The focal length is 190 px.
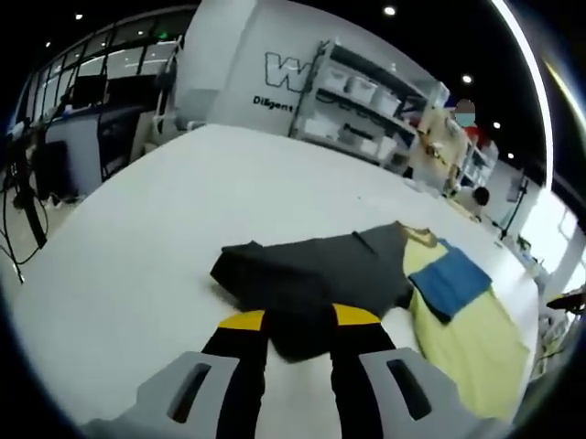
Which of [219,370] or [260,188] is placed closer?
[219,370]

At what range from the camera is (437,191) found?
982 mm

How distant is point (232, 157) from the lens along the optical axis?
410 millimetres

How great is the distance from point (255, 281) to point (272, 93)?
2534mm

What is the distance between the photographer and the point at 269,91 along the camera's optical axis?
2038mm

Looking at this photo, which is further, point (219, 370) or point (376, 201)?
point (376, 201)

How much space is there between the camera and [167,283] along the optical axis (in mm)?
123

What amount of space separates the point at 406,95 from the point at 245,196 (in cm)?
303.5

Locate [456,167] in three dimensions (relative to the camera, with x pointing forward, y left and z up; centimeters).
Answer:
(120.6, -136.0, 43.8)

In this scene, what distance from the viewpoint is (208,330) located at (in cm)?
10.7

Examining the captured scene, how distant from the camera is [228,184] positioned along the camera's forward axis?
0.29 metres

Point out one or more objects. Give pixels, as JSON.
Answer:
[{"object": "dark grey sleeve", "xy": [311, 273]}]

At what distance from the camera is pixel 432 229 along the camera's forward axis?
0.44 metres

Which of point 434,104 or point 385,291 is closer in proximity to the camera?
point 385,291

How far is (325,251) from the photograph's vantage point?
0.725 ft

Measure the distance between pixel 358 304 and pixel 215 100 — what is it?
2011 millimetres

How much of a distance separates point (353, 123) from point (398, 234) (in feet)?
8.64

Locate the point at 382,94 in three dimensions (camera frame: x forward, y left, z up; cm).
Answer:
(169.4, -94.8, 138.7)
